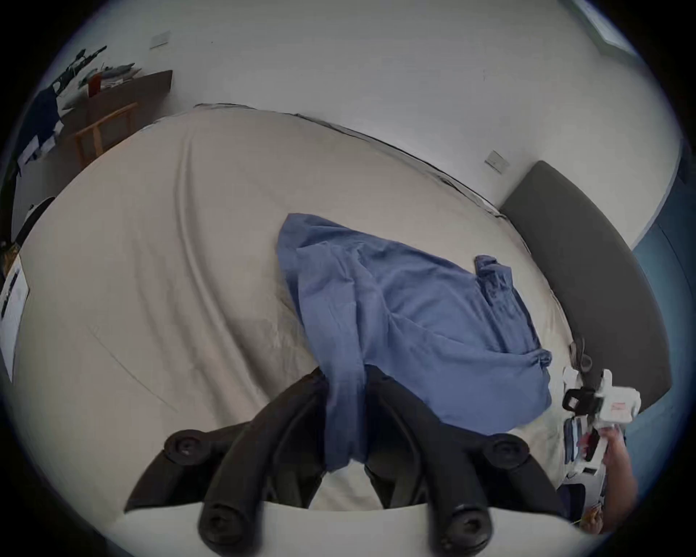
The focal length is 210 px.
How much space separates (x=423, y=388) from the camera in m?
0.21

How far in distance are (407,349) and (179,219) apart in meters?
0.38

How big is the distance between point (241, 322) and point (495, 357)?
15.55 inches

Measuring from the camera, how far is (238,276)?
237 mm

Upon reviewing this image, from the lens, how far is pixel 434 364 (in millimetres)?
227

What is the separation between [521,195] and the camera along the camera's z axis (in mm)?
960

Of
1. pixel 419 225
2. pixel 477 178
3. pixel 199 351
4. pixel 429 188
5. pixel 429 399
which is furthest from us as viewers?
pixel 477 178

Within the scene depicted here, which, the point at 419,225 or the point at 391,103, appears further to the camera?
the point at 391,103

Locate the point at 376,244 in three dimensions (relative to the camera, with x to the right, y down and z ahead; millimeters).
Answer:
(46, -58, 341)

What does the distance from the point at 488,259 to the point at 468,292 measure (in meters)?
0.18

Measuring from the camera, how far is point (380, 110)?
0.80m

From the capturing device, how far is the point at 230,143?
43.7cm

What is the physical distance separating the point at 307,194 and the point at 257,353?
0.32 m

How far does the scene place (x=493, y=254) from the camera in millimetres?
573

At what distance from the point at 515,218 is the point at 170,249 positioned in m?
1.59

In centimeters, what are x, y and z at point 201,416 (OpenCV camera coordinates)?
(-13.9, 13.0, 13.4)

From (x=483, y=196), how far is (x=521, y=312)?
3.512 ft

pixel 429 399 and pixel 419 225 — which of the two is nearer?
pixel 429 399

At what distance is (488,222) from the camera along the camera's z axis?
0.77m

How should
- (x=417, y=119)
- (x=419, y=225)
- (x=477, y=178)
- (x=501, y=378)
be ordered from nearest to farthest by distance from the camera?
1. (x=501, y=378)
2. (x=419, y=225)
3. (x=417, y=119)
4. (x=477, y=178)

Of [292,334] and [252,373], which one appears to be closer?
[252,373]

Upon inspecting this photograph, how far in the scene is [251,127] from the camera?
0.56 m

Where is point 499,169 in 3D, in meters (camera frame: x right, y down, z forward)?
(0.955, -0.698, 0.951)
